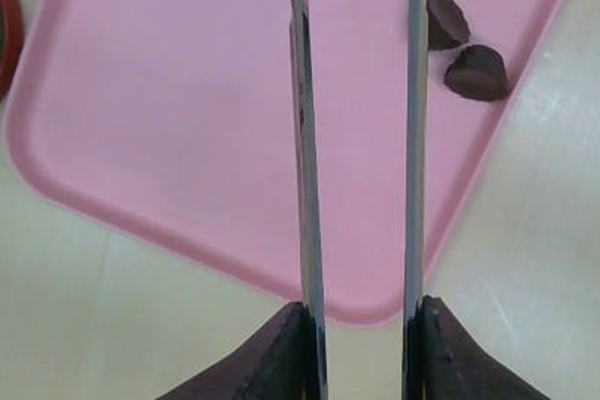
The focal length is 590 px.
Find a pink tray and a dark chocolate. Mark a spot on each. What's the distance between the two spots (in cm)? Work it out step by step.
Pink tray: pixel (150, 120), depth ~ 29.2 cm
Dark chocolate: pixel (475, 76), depth ~ 27.1 cm
Gap in the image plane ~ 15.9 cm
Depth gap = 29.2 - 27.1 = 2.1 cm
Straight-line distance = sqrt(gap in the image plane**2 + depth gap**2) = sqrt(15.9**2 + 2.1**2) = 16.0 cm
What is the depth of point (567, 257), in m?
0.310
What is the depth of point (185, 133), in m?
0.293
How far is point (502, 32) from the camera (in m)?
0.284
